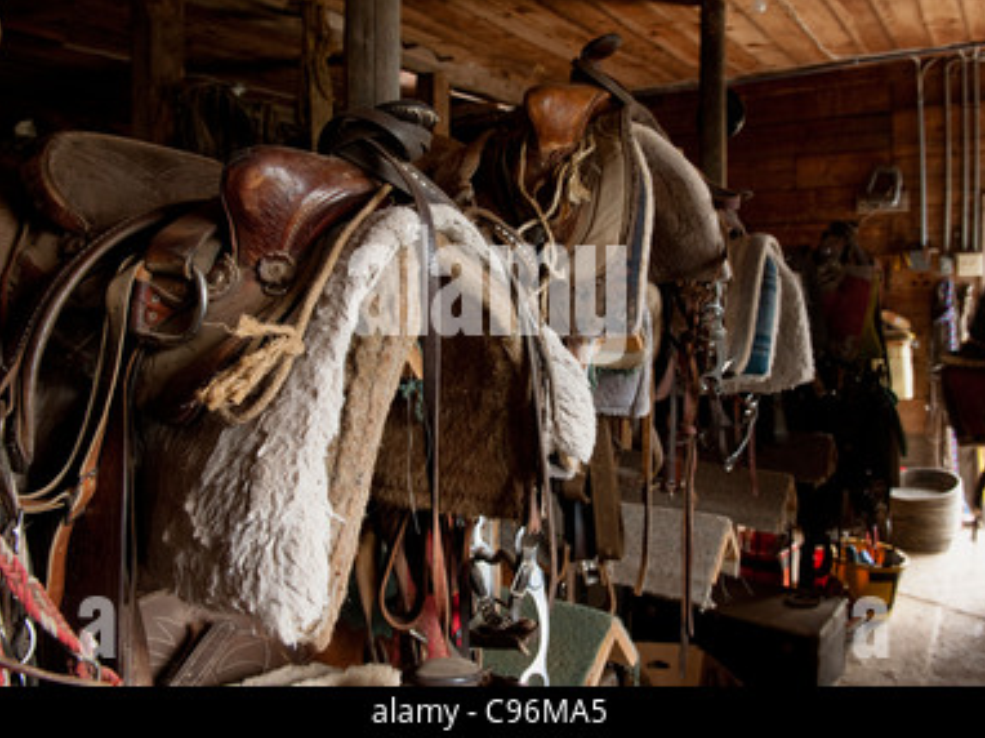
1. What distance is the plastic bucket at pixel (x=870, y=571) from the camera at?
3.844 m.
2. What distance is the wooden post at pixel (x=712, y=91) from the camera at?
3.482 m.
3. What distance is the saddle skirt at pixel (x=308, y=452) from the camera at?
1.182 m.
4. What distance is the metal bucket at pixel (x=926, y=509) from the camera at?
3.569 m.
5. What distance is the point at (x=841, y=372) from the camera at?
3.713 m.
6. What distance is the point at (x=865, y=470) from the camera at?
3.746 m.
